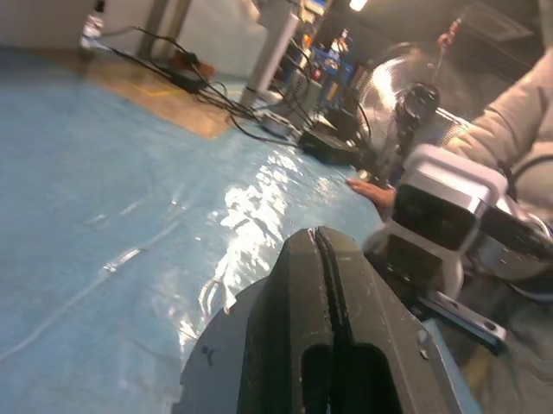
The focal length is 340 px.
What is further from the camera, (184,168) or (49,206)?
(184,168)

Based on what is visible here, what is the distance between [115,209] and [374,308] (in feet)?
0.855

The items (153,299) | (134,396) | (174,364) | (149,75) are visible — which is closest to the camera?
(134,396)

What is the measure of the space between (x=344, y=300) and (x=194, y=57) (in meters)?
0.878

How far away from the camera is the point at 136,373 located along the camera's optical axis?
0.540 ft

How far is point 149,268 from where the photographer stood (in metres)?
0.233

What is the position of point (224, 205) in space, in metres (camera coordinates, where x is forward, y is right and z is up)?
(0.372, -0.060, 0.004)

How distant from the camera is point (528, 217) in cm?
23.9

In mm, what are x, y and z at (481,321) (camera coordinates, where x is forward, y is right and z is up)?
(179, 108, -60)

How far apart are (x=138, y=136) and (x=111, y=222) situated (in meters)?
0.216

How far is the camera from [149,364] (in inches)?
6.79

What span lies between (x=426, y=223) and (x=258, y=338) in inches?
5.64

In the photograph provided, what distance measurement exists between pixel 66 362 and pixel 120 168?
226 mm

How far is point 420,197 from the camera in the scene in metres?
0.172

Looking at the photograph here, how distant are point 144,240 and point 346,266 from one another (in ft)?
0.717

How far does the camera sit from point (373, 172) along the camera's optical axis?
0.872 meters

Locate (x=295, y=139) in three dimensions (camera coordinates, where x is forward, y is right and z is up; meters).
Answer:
(0.890, 0.043, 0.186)

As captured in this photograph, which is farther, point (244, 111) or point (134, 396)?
point (244, 111)

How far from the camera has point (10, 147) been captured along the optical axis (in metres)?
0.287

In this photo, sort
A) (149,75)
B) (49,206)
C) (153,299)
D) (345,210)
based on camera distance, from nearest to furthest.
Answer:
1. (153,299)
2. (49,206)
3. (345,210)
4. (149,75)

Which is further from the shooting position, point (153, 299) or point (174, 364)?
point (153, 299)

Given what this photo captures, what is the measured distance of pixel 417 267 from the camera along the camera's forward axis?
0.189m

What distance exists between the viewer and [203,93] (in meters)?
0.837
